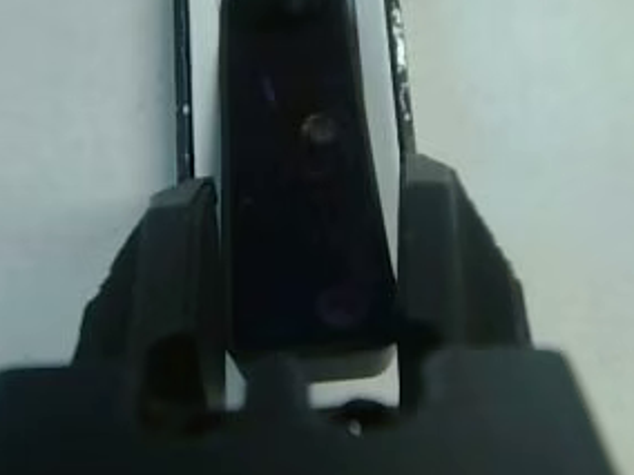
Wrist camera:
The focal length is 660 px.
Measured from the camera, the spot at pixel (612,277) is 15.6 cm away.
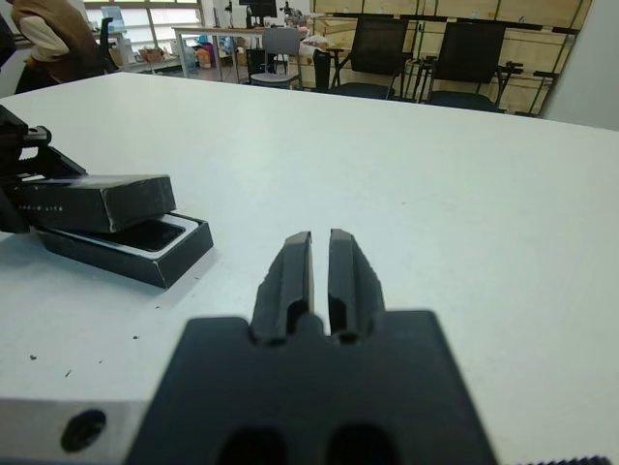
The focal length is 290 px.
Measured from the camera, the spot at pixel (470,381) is 14.1 cm away.
